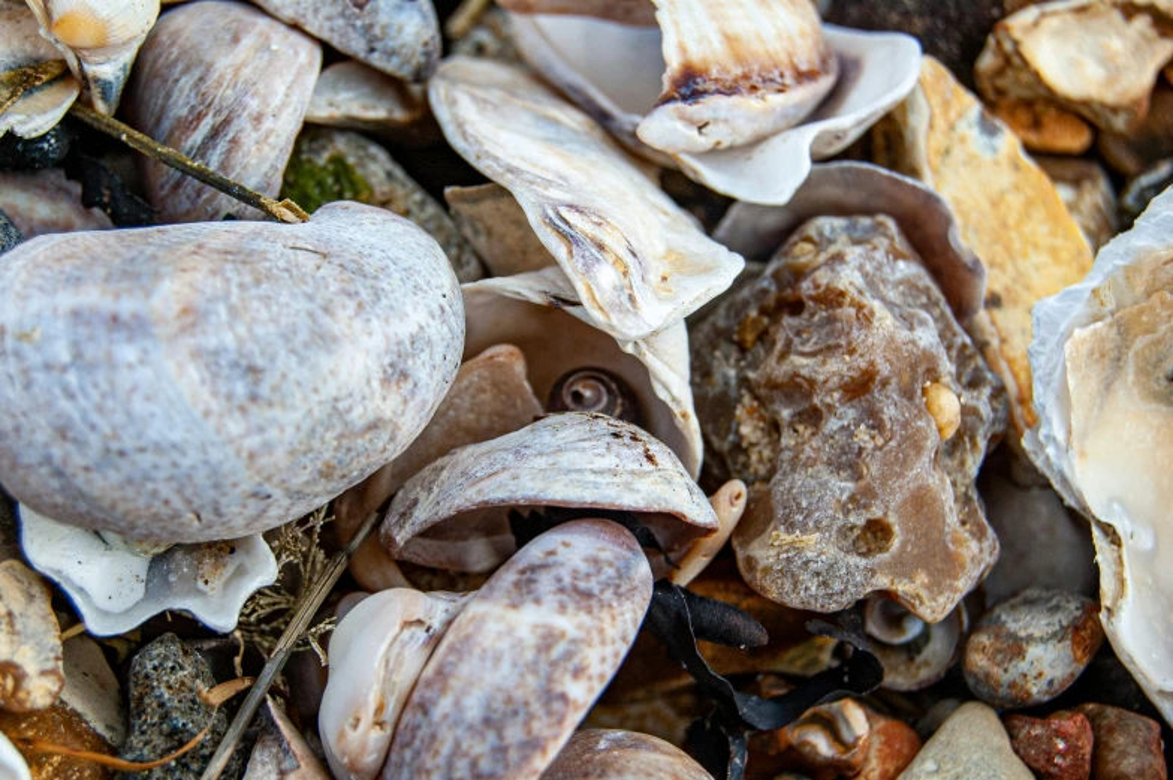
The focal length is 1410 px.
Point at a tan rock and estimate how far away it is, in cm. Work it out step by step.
Pixel: (991, 216)
Edge pixels: (925, 60), (1033, 422)
Size in the image = √((1033 - 925)² + (422 - 60)²) = 378 px
True size ≈ 4.0 cm
Distance = focal length · true size / size in the image = 1410 · 4.0 / 378 = 14.9 cm
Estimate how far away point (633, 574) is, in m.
0.114
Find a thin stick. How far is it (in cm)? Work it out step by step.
Pixel: (286, 647)
Edge pixels: (205, 779), (373, 512)
Size in the image = √((373 - 205)² + (779 - 512)²) = 315 px
True size ≈ 2.7 cm
Distance = focal length · true size / size in the image = 1410 · 2.7 / 315 = 12.1 cm
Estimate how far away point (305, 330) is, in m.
0.107
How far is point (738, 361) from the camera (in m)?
0.139
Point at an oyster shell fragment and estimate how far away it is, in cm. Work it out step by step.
Pixel: (581, 198)
Edge pixels: (443, 63), (694, 309)
Size in the image = √((694 - 443)² + (309 - 63)²) = 351 px
True size ≈ 3.2 cm
Distance = focal length · true size / size in the image = 1410 · 3.2 / 351 = 12.9 cm
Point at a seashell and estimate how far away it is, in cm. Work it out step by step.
Pixel: (736, 165)
Edge pixels: (527, 60), (883, 114)
Size in the image = √((883 - 527)² + (114 - 60)²) = 360 px
True size ≈ 3.8 cm
Distance = focal length · true size / size in the image = 1410 · 3.8 / 360 = 14.9 cm
